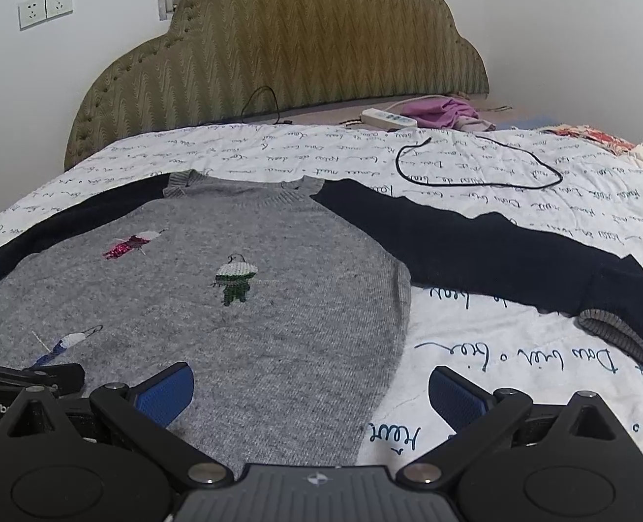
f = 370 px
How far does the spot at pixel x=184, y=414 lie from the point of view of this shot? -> 18.0 cm.
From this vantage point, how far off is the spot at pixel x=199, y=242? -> 35.2 cm.
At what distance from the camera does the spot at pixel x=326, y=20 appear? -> 115.2 cm.
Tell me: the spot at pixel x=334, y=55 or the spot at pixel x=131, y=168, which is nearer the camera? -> The spot at pixel x=131, y=168.
